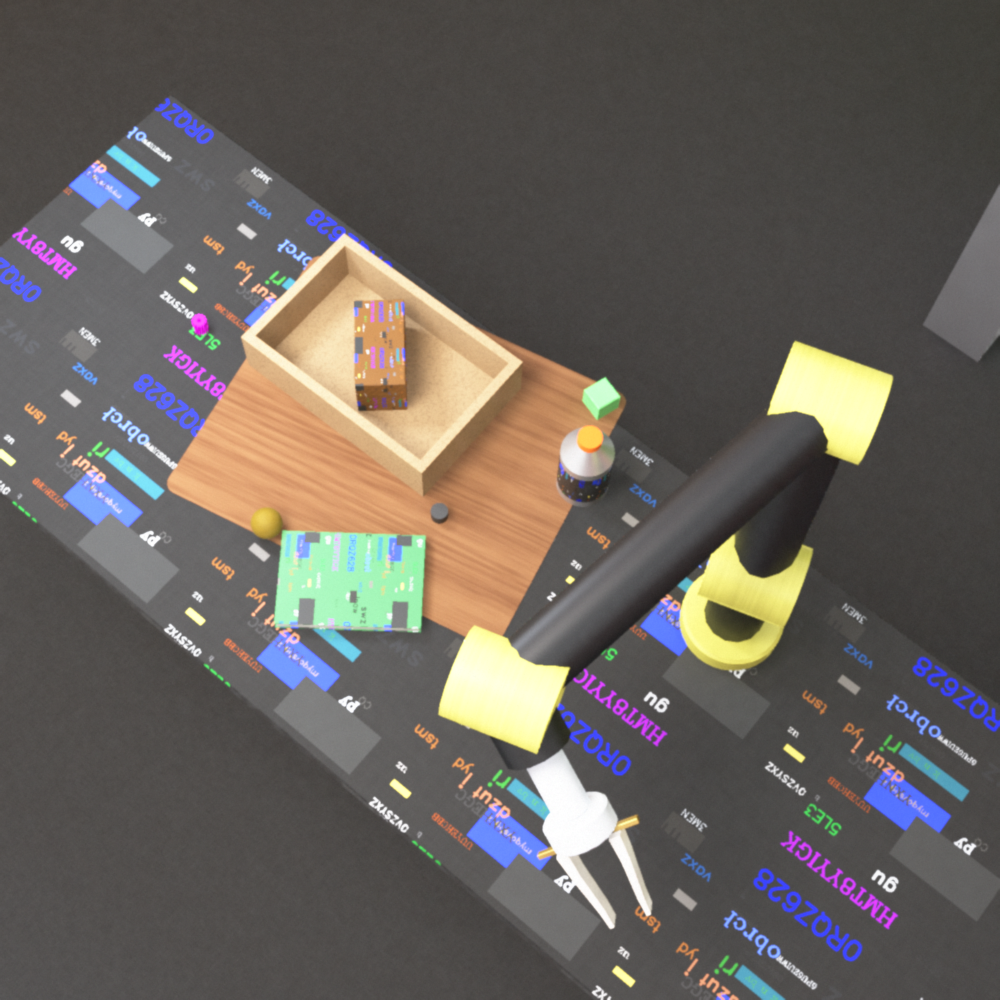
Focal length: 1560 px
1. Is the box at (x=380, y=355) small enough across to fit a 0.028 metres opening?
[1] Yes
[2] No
[2]
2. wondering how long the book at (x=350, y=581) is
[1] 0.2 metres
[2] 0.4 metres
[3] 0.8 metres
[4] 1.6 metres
[1]
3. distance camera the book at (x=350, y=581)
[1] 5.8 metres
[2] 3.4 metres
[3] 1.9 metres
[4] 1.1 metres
[3]
